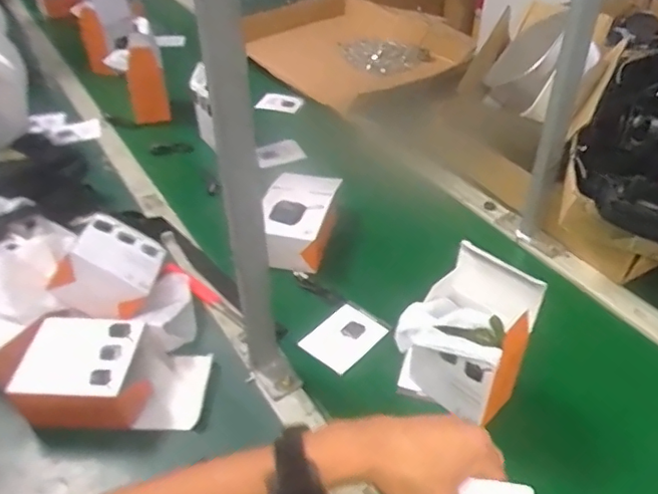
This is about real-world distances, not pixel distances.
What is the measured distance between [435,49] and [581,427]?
863 millimetres

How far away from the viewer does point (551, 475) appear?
0.736m

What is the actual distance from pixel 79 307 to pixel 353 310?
31.5 centimetres

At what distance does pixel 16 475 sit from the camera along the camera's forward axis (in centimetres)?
56.2

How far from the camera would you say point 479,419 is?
22.36 inches

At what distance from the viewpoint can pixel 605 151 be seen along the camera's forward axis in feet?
2.462

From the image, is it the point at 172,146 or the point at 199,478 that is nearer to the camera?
the point at 199,478

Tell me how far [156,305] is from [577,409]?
1.779 ft

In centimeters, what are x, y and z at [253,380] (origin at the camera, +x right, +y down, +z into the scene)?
(-8.3, 14.6, 63.4)

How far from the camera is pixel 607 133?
764 millimetres

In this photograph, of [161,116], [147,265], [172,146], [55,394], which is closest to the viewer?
[55,394]

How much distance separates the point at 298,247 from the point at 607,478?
489mm

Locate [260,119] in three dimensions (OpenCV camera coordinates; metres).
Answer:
(-0.136, -0.252, 1.141)

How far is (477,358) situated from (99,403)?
36.6cm

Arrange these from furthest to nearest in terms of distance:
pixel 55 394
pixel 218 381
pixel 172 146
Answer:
pixel 172 146 > pixel 218 381 > pixel 55 394

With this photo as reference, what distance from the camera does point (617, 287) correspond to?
737 mm

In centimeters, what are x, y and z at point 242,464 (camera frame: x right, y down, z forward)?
(-5.9, 14.7, 38.9)

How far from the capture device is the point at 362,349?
27.15 inches

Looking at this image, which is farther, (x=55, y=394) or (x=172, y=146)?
(x=172, y=146)

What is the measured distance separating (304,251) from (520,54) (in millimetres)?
474

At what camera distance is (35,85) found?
1398 millimetres

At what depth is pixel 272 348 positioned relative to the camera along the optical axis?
63.7 cm

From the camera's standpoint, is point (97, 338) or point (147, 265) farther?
point (147, 265)
